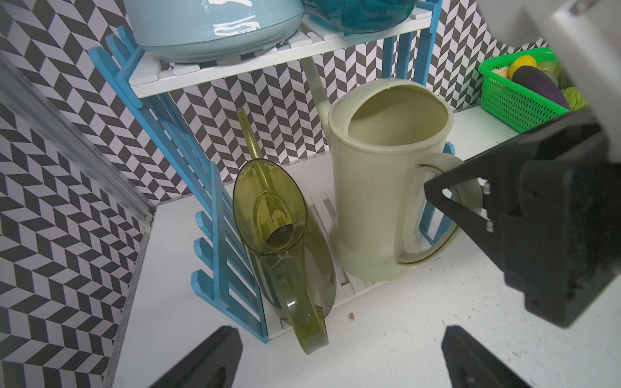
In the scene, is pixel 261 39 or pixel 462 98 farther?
pixel 462 98

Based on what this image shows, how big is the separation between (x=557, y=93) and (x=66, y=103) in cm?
93.9

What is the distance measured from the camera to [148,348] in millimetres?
327

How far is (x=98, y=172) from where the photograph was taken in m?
0.424

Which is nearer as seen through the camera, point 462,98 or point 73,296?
point 73,296

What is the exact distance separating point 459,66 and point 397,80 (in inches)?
19.94

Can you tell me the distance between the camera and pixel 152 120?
17.1cm

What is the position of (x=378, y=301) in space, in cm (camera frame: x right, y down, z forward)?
(8.0, 13.6, 31.9)

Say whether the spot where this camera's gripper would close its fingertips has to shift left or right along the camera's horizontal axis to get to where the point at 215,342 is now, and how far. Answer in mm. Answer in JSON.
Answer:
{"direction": "left", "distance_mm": 38}

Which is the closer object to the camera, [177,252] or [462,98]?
[177,252]

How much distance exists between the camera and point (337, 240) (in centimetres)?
32.6

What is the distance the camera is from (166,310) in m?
0.358

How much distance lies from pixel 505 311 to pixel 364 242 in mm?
218

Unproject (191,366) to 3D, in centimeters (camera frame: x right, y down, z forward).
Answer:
(-3.9, 4.6, 6.4)

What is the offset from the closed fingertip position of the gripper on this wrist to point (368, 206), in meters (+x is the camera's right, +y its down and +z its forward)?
(0.047, -0.047, 0.131)

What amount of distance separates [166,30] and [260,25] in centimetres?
5.7

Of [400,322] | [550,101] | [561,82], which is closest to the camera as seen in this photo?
[400,322]

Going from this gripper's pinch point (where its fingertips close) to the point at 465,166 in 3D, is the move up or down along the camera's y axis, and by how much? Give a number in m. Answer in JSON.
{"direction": "up", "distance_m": 0.071}

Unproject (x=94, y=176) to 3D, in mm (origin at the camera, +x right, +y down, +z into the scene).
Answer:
(-441, -49, 417)

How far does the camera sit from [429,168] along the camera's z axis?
17.8cm

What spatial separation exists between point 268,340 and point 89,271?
33.6 cm

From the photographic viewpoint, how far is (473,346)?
0.242 ft

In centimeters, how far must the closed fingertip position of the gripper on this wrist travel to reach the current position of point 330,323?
24.0

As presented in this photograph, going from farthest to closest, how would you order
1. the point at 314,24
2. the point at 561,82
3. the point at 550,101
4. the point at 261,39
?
the point at 561,82 → the point at 550,101 → the point at 314,24 → the point at 261,39

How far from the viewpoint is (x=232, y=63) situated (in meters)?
0.152

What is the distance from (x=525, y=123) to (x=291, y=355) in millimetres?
667

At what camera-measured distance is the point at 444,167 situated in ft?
0.539
